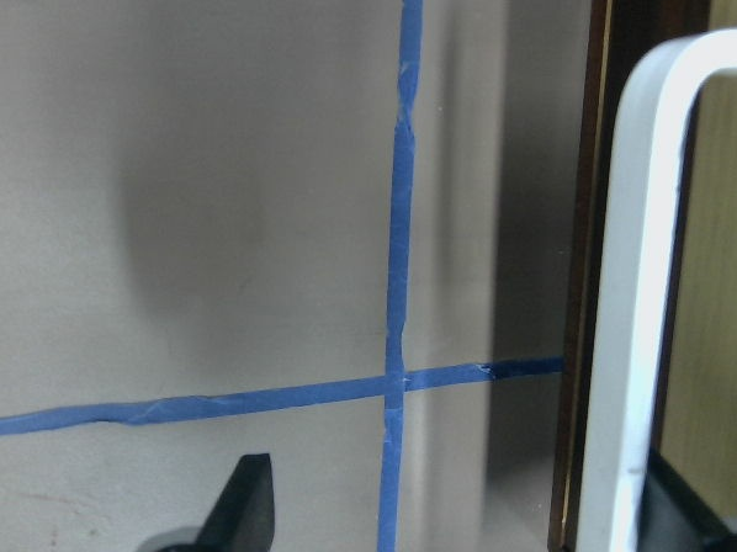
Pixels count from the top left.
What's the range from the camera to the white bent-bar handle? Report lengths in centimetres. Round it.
14
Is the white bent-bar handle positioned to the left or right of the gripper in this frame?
right
